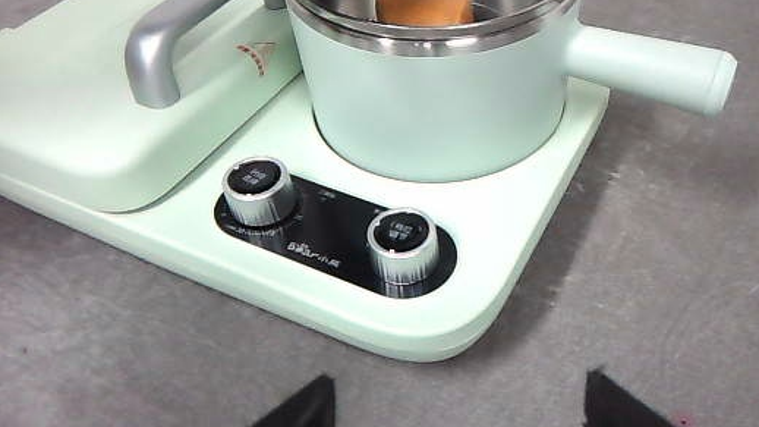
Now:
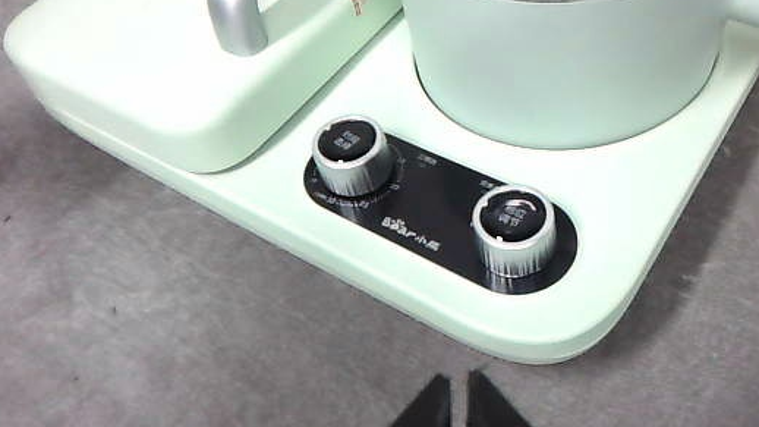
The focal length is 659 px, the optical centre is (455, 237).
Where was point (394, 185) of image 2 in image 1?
[298, 216]
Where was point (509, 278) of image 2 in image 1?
[400, 285]
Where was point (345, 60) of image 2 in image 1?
[250, 114]
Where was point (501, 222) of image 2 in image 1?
[392, 237]
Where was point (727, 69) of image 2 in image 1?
[573, 117]
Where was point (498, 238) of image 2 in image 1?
[390, 250]
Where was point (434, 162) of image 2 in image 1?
[332, 196]
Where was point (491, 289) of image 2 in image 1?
[386, 296]
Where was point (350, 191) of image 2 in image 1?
[258, 221]
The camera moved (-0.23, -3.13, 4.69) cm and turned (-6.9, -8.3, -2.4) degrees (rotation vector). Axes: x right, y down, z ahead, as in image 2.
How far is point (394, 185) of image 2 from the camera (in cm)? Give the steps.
Same point in image 1: (298, 216)
Lens distortion: small
Without the rotation = (298, 216) rotated by (6.9, 8.3, 2.4) degrees = (398, 133)
Disparity in y = 133 − 185 = -52 px
Pixels from centre = 133 − 237 = -104 px
Depth = (focal length × move down − pixels from centre × move ahead) / disparity = (659 × (-3.13) − (-104) × 4.69) / (-52) = (-2062.67 − (-487.76)) / (-52) = -1574.91 / (-52) = 30.3 cm
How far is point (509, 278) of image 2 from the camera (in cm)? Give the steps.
Same point in image 1: (400, 285)
Lens distortion: small
Without the rotation = (400, 285) rotated by (6.9, 8.3, 2.4) degrees = (495, 205)
Disparity in y = 205 − 278 = -73 px
Pixels from centre = 205 − 237 = -32 px
Depth = (focal length × move down − pixels from centre × move ahead) / disparity = (659 × (-3.13) − (-32) × 4.69) / (-73) = (-2062.67 − (-150.08)) / (-73) = -1912.59 / (-73) = 26.2 cm
